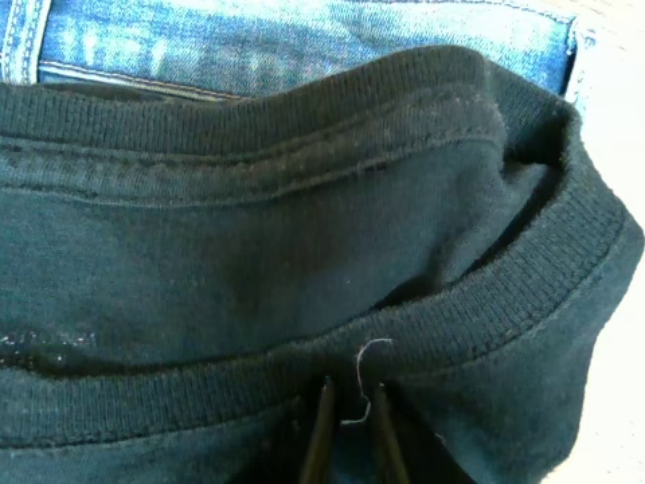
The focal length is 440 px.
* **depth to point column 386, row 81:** 0.080 metres.
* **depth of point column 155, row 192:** 0.084 metres.
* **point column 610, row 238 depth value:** 0.077 metres.
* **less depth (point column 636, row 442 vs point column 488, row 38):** Point column 488, row 38.
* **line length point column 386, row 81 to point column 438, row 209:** 0.025 metres.
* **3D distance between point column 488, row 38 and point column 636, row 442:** 0.182 metres.
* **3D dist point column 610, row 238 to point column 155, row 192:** 0.085 metres.
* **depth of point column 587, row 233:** 0.077 metres.
